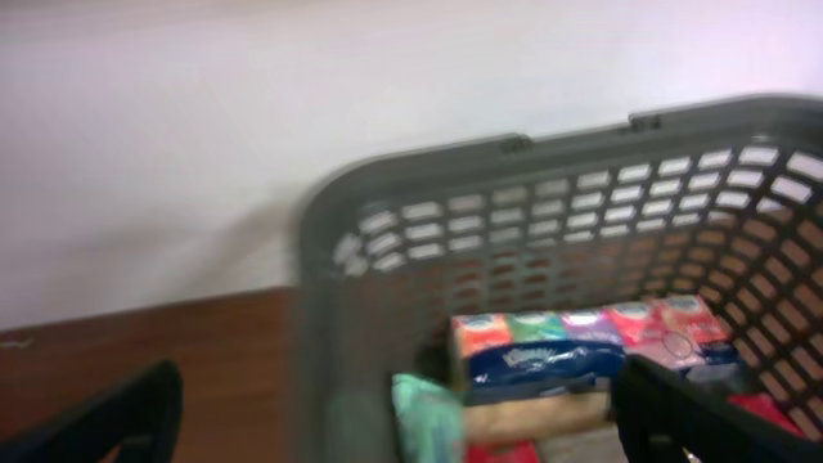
Straight-line range from the fingertips to the basket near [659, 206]: 36.0 cm.
